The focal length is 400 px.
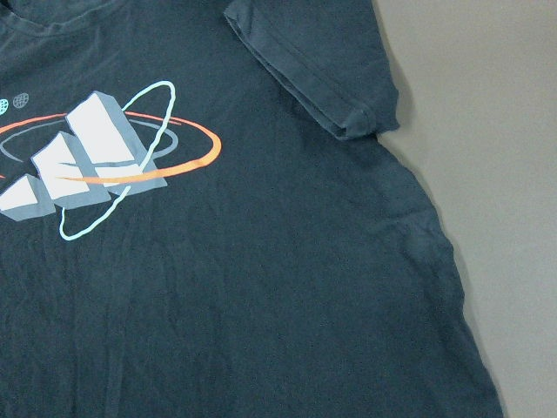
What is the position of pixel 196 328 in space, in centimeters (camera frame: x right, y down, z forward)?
(-6.1, 8.8, 29.4)

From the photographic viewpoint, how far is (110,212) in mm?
335

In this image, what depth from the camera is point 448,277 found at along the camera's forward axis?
27.7 cm

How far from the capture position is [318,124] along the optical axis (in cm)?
32.6

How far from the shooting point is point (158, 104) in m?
0.356

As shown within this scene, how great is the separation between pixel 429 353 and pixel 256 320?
118mm

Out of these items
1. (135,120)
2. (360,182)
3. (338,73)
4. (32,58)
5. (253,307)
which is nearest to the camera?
(253,307)

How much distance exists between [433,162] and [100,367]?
0.295 meters

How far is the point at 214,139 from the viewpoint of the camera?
0.335m

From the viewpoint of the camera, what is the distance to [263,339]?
0.282 m

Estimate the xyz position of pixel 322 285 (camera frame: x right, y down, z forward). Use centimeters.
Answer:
(3.0, 5.5, 28.5)

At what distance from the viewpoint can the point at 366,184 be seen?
309 millimetres

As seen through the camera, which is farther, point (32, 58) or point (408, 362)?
point (32, 58)

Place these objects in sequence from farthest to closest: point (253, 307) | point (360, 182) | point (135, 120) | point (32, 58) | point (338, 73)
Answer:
1. point (32, 58)
2. point (135, 120)
3. point (338, 73)
4. point (360, 182)
5. point (253, 307)

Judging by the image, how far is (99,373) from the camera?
0.988 ft

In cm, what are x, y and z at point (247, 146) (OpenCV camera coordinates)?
(-2.6, -5.0, 32.8)

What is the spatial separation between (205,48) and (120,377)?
0.281 metres

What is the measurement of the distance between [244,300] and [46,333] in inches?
6.45

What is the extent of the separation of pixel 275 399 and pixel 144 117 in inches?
9.97

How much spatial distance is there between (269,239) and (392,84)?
0.515ft

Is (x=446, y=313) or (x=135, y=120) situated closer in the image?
(x=446, y=313)

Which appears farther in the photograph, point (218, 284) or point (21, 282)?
point (21, 282)

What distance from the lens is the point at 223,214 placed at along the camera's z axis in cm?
31.4
